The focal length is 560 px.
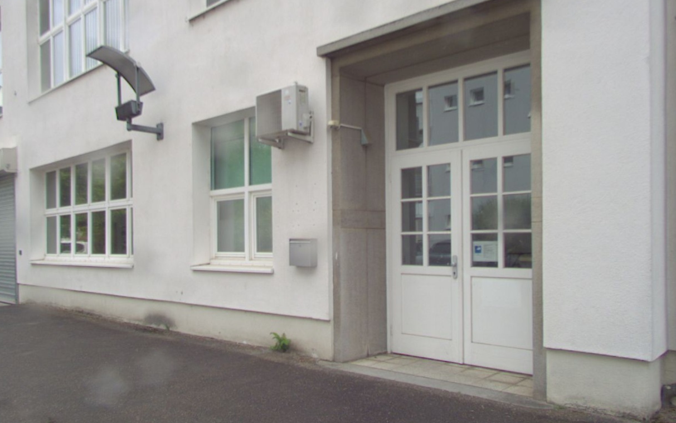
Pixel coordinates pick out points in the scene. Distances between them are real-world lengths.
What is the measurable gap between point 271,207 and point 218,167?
1.28 m

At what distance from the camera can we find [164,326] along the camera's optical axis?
857 cm

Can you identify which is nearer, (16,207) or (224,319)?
(224,319)

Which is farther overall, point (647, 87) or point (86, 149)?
point (86, 149)

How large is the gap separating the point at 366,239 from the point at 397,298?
32.2 inches

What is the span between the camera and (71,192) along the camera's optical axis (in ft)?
45.6

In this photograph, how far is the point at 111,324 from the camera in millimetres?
9324

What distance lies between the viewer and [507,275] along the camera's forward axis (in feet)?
19.5

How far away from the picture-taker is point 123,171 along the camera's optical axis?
12166 millimetres

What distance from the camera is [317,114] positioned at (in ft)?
21.4

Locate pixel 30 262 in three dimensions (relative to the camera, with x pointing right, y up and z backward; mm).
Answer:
(-7045, -1130, -12091)

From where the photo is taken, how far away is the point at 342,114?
6.41 meters

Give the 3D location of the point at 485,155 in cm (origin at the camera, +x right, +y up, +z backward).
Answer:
(155, 57, -617)

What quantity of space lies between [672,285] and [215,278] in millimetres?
5345

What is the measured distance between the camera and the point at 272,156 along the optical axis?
7448 millimetres

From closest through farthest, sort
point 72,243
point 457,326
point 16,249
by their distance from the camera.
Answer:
point 457,326, point 72,243, point 16,249

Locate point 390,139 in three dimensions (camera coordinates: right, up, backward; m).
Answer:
(0.63, 0.85, -6.92)

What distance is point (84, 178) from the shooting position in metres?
13.3

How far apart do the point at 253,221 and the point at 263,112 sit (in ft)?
5.71

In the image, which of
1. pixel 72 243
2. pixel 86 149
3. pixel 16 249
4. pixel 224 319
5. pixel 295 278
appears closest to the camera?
pixel 295 278

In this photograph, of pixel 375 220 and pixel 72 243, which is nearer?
pixel 375 220

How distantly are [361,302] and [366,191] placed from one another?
49.6 inches

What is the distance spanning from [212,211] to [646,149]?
5717mm
